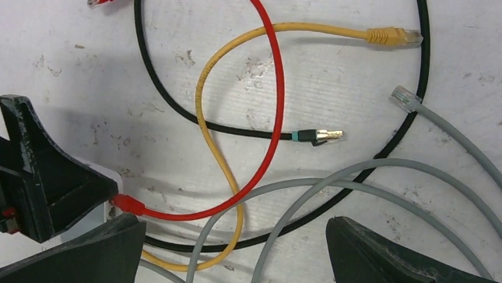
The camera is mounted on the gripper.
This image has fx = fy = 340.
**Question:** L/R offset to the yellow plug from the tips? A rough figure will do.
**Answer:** 12 cm to the right

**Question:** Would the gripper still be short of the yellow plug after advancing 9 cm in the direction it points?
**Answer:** yes

